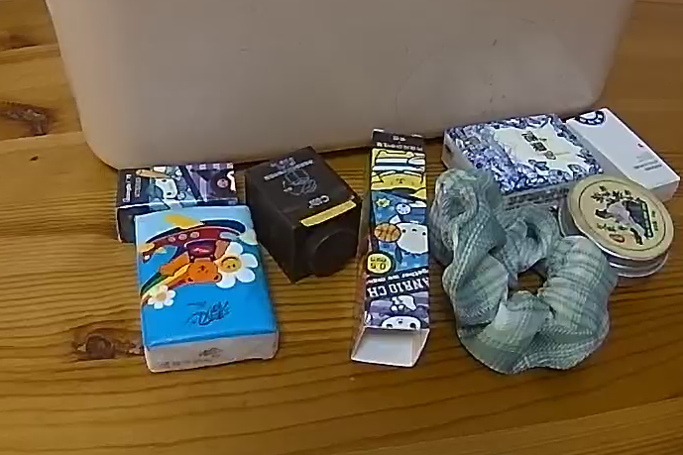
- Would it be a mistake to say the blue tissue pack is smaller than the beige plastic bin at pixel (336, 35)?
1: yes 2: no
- 2
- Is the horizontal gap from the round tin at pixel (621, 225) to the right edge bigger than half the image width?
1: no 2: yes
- 1
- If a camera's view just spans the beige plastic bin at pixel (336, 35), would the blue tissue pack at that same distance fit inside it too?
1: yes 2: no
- 1
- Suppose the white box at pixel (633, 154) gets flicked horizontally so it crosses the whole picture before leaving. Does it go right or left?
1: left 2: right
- 1
